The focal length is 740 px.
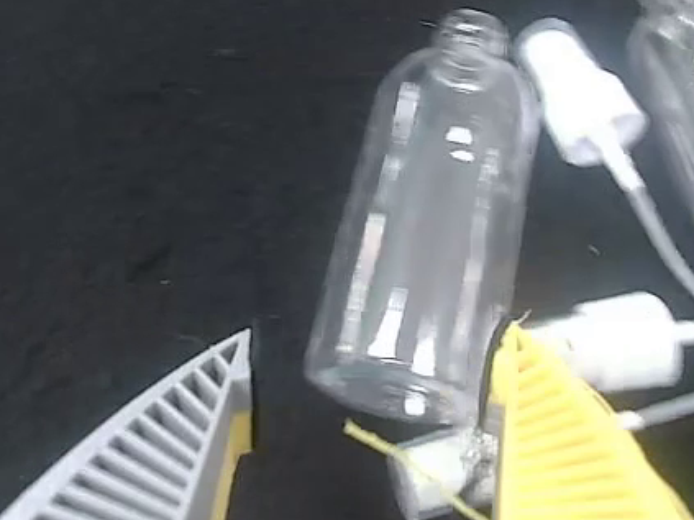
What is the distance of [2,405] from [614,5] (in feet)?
0.76

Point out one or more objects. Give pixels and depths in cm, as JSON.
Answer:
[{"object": "capless round bottle", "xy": [427, 235], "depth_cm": 18.2}]

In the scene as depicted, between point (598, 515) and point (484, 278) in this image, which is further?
point (484, 278)

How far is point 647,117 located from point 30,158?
0.19 m

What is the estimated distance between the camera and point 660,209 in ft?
0.73

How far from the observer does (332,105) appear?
234mm

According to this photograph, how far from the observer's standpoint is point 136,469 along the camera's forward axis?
9.7 centimetres

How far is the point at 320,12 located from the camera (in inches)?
9.93

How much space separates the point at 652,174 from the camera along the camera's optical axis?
0.750ft

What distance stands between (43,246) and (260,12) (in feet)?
0.35

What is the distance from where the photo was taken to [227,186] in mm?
220

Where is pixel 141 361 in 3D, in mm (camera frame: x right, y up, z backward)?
(-54, -27, -195)

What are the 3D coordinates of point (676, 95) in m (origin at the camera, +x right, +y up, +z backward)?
(0.097, 0.048, -0.221)

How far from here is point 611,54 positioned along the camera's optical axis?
250mm

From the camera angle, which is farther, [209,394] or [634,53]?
[634,53]

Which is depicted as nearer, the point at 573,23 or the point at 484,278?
the point at 484,278

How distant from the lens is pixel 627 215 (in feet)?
0.73

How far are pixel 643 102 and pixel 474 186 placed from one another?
84 mm
